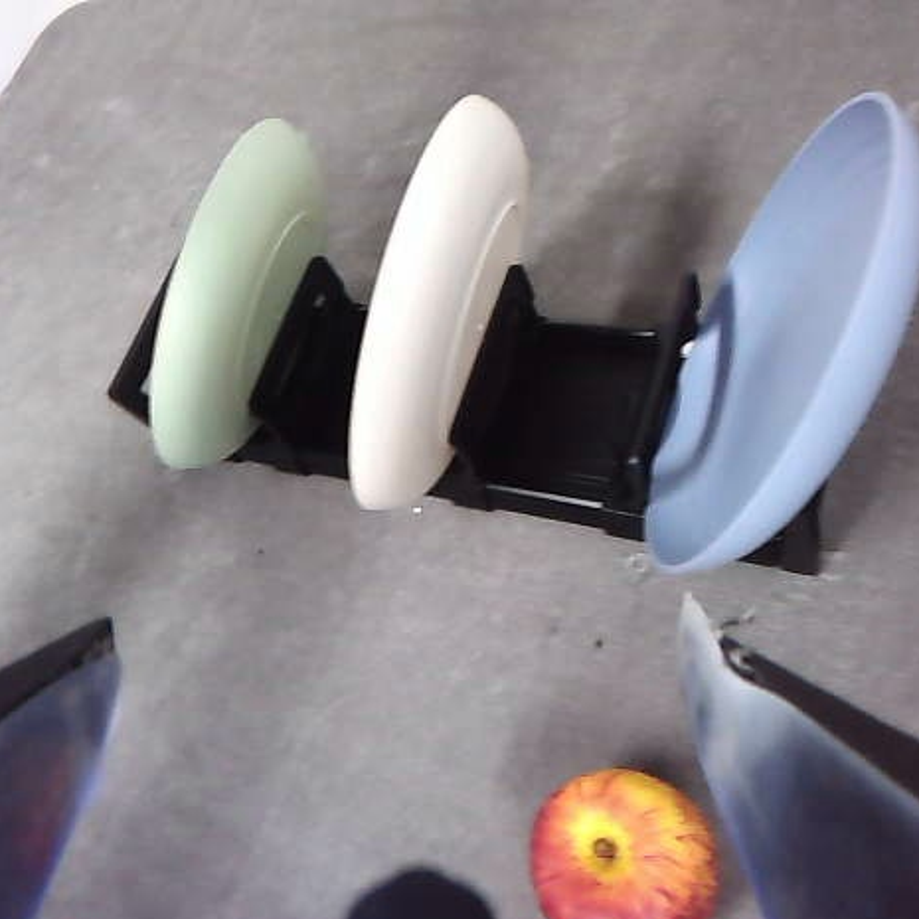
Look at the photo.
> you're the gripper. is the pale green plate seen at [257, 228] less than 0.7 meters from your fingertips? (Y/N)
Y
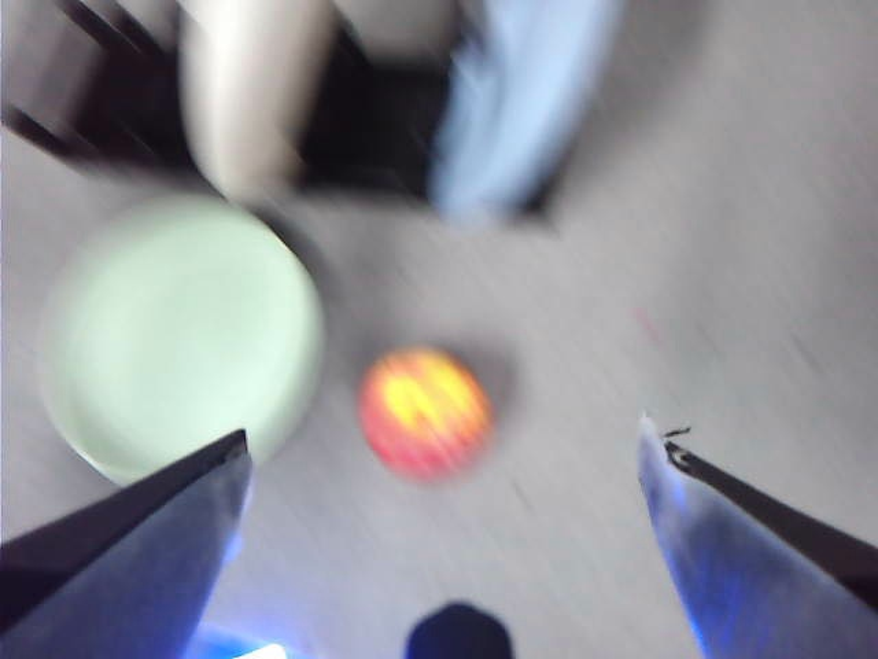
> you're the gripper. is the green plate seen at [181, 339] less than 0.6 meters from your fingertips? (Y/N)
Y
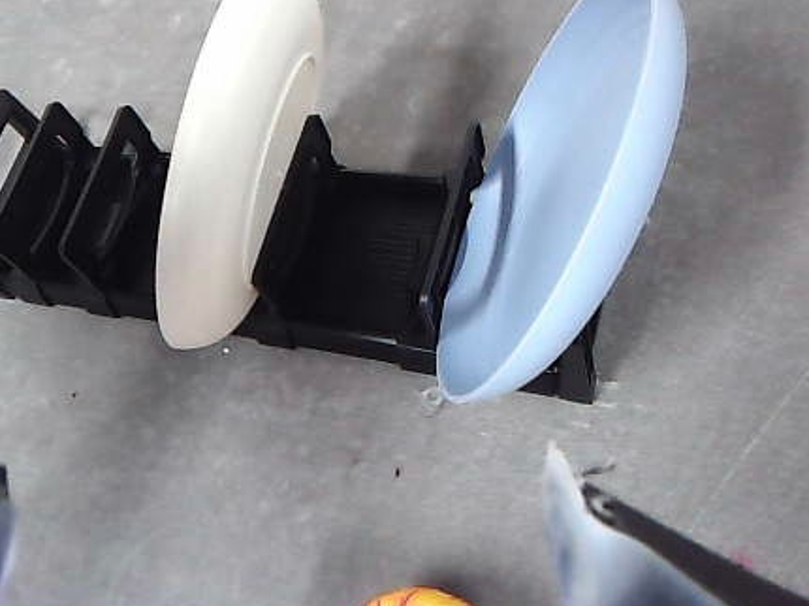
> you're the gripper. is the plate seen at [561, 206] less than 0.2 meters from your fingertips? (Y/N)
N
